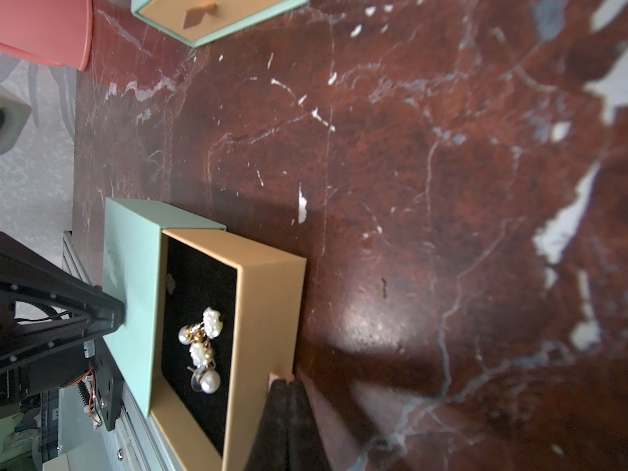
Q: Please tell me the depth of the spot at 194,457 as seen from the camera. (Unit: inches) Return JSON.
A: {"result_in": 4.3}
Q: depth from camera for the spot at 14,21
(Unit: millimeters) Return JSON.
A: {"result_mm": 273}
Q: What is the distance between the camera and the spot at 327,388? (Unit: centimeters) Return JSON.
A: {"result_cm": 10.1}
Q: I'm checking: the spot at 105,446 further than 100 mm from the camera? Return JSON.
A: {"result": true}
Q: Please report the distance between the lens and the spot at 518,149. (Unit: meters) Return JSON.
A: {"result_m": 0.068}
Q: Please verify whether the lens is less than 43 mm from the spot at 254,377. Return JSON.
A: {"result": false}
